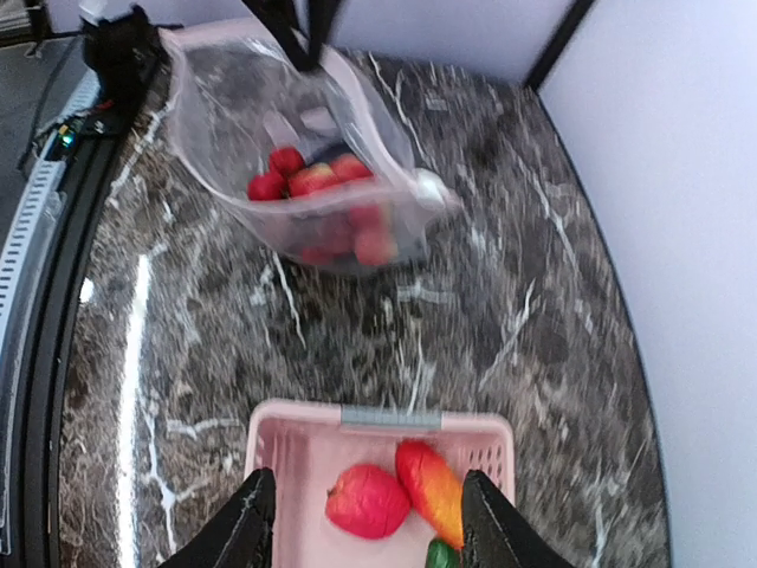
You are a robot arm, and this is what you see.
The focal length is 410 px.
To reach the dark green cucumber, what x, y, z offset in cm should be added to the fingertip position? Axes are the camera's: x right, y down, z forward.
(6.3, 18.5, 21.2)
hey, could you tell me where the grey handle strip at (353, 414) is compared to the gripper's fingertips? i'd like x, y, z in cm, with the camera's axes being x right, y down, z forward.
(-1.1, 4.4, 19.6)
